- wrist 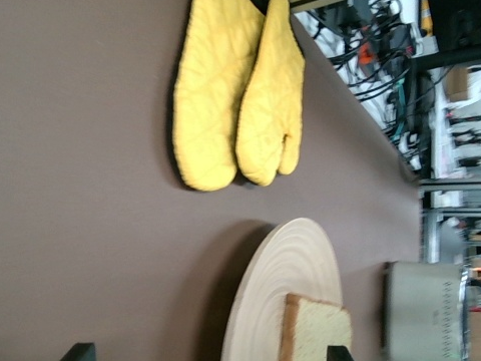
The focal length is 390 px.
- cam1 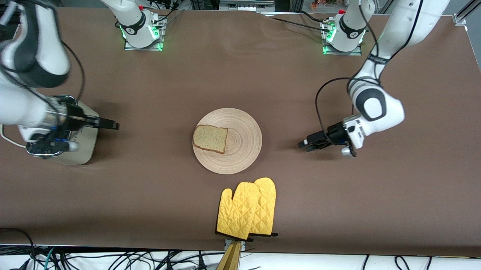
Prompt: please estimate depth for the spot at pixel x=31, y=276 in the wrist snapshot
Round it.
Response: I'd estimate 0.23 meters.

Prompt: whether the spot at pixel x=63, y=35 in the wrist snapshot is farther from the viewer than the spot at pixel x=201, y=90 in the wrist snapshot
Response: no

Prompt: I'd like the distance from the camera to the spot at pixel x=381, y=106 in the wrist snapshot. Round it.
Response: Approximately 0.97 meters.

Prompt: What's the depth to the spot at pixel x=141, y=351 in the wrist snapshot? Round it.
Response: Maybe 0.30 meters.

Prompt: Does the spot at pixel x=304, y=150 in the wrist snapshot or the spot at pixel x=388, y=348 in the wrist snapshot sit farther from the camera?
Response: The spot at pixel x=388, y=348 in the wrist snapshot is further away.

